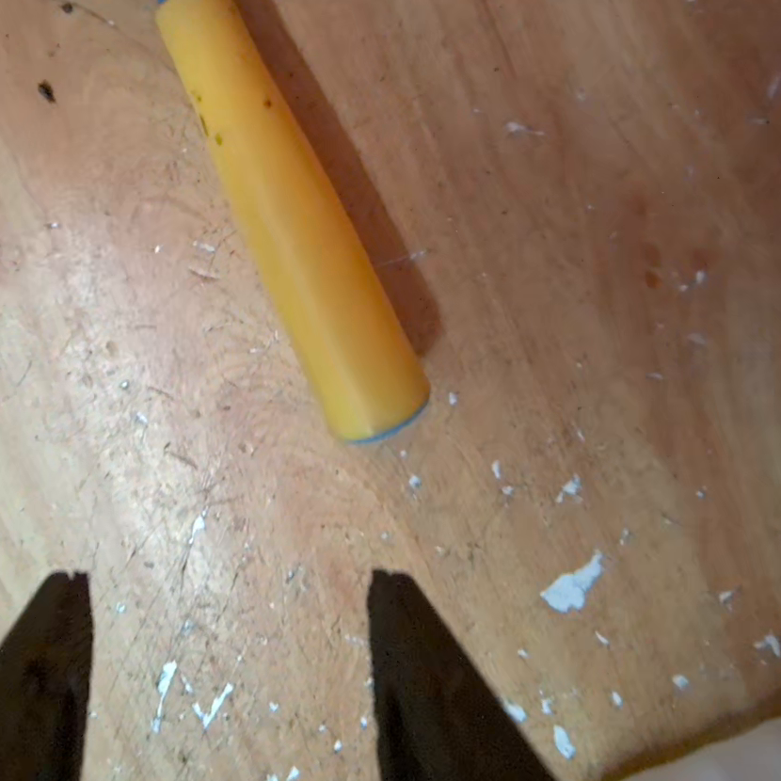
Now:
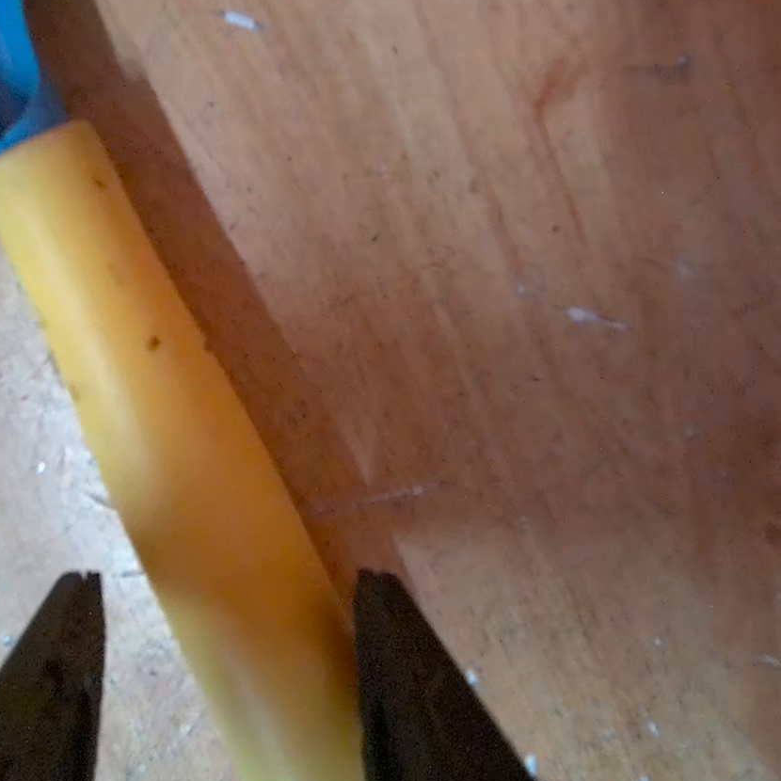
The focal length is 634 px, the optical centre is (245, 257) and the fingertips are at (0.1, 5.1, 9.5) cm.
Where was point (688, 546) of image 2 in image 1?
[594, 290]
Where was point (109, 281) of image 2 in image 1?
[240, 65]
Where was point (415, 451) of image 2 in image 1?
[410, 227]
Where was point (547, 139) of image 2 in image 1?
[488, 12]
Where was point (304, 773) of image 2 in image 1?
[362, 383]
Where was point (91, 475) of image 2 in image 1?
[190, 252]
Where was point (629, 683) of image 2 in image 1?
[561, 399]
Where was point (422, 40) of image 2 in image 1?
out of view
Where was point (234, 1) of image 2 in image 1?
out of view
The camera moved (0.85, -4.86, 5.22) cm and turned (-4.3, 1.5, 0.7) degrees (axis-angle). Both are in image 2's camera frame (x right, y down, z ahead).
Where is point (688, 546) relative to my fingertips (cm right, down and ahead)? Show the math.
Match in image 1: (594, 290)
Lens distortion: small
With the camera's turn undone = (594, 290) rotated by (4.3, -1.5, -0.7) degrees = (572, 238)
Parallax in y = 238 - 546 = -308 px
Pixels from centre = 238 - 257 = -19 px
Depth = (focal length · move down - pixels from centre · move ahead) / parallax = (634 · (-4.86) - (-19) · 5.22) / (-308) = (-3081.24 - (-99.18)) / (-308) = -2982.06 / (-308) = 9.7 cm
Right of the camera ≈ 6.8 cm
Down from the camera ≈ 4.1 cm
Offset = (right, down, depth) - fingertips = (6.8, 4.1, 9.7) - (0.1, 5.1, 9.5) = (6.7, -1.0, 0.2) cm
Would the fingertips close on that exact spot? no
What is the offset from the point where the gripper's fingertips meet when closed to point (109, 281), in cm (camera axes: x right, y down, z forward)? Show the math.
Match in image 1: (240, 65)
Lens distortion: small, but non-square pixels can throw off triangulation
Depth by eye ≈ 8.3 cm
Right of the camera = (x - centre x) · depth / focal length = (109 - 245) · 8.3 / 634 = -1.8 cm
Down from the camera = (y - centre y) · depth / focal length = (281 - 257) · 8.3 / 634 = 0.3 cm
Offset = (right, down, depth) - fingertips = (-1.8, 0.3, 8.3) - (0.1, 5.1, 9.5) = (-1.9, -4.8, -1.2) cm
Would the fingertips close on that exact spot? no
